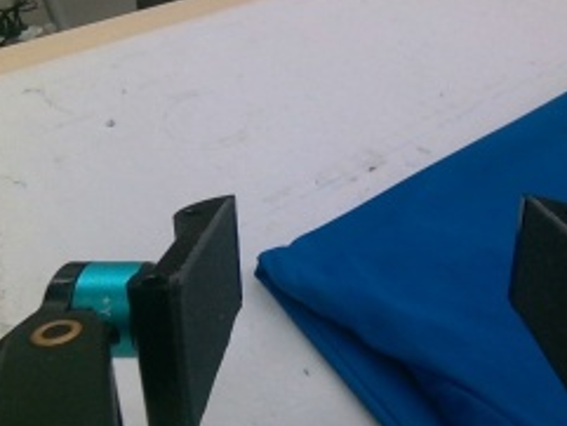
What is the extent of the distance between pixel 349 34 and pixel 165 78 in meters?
0.132

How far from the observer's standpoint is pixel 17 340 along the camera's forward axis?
0.230 feet

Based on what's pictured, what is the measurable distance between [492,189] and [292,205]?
97 mm

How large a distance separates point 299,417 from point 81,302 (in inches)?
4.39

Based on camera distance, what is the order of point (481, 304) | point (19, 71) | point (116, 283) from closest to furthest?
point (116, 283) → point (481, 304) → point (19, 71)

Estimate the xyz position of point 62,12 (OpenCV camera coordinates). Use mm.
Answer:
(-663, -604, 1626)

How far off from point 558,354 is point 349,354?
0.337 feet

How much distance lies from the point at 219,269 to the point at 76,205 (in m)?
0.179

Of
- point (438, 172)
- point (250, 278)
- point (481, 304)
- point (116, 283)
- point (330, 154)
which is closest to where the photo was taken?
point (116, 283)

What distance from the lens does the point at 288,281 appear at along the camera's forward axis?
0.655 feet

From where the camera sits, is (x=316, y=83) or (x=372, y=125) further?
(x=316, y=83)

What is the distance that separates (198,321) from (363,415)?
0.358 ft

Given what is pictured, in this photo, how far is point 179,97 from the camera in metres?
0.317

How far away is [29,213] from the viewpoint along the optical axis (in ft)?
0.826

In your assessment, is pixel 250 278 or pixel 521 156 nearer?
pixel 250 278

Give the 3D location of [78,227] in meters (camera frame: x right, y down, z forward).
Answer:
(-0.093, 0.007, 0.243)

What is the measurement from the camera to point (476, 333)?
0.178 metres

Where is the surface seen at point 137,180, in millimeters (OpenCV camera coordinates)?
(-72, -16, 265)

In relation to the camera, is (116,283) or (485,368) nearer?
(116,283)

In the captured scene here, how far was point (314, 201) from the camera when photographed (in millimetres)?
247

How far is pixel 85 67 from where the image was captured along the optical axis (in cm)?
34.7

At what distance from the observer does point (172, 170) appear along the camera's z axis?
26.9cm

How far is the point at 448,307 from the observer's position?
0.622 feet
